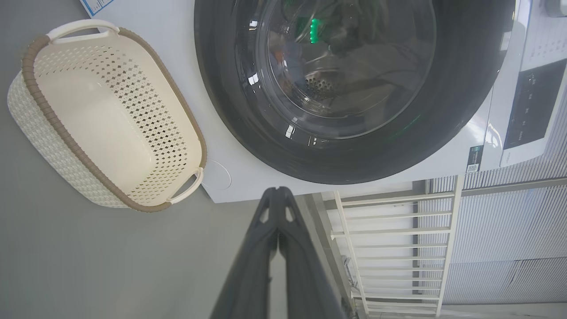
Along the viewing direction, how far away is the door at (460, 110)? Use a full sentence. From the lens, the door at (460, 110) is about 32.2 centimeters away.
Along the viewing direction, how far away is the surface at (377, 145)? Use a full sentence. From the lens, the surface at (377, 145) is about 40.1 centimeters away.
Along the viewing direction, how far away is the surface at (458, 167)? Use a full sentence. From the lens, the surface at (458, 167) is about 41.9 centimeters away.
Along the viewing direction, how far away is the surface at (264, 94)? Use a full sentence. From the lens, the surface at (264, 94) is about 42.0 centimeters away.
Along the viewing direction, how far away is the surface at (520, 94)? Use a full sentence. From the lens, the surface at (520, 94) is about 32.5 centimeters away.
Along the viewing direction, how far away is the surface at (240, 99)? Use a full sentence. From the lens, the surface at (240, 99) is about 39.7 centimeters away.
